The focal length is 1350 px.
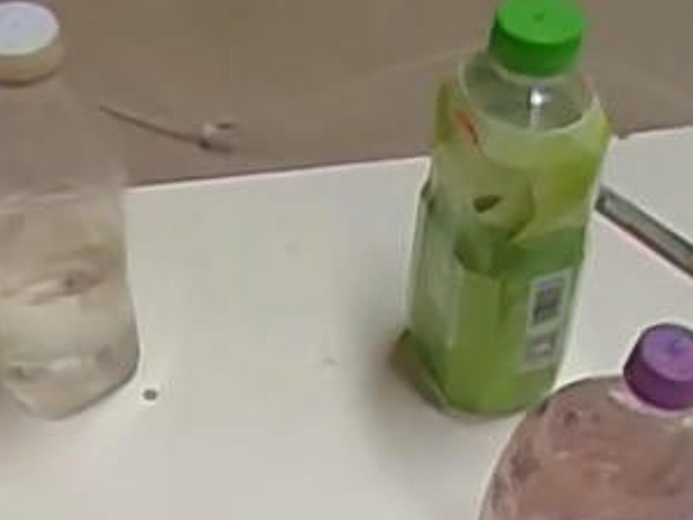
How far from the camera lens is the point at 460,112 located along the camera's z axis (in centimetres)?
60.4

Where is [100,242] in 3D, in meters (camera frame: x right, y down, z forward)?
(-0.128, -0.009, 0.706)

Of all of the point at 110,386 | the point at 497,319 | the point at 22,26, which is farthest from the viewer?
the point at 110,386

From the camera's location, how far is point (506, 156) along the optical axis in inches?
23.09

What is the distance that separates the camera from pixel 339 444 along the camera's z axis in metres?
0.718

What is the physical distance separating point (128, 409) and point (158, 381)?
2.2 cm

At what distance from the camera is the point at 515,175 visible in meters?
0.592

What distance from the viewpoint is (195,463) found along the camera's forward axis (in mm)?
702

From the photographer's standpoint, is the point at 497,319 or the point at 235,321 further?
the point at 235,321

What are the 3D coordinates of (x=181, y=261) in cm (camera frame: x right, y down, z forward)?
(-9.4, 0.1, 77.9)

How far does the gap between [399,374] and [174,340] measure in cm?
12.5

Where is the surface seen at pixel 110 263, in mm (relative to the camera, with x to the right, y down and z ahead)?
(-123, 2, 706)

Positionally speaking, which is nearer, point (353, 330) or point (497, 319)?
point (497, 319)

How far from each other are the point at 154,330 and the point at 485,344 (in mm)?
187

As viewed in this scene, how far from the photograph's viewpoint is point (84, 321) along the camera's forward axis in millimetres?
696

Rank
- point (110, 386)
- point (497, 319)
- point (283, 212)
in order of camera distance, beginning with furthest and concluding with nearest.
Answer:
1. point (283, 212)
2. point (110, 386)
3. point (497, 319)

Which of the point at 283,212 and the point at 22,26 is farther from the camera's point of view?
the point at 283,212

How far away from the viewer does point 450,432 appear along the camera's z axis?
0.719m

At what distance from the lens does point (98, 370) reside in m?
0.728

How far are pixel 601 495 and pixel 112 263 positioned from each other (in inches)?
11.70

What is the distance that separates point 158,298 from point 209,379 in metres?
0.059

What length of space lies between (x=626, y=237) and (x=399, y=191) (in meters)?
0.139

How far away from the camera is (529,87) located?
59.9 centimetres
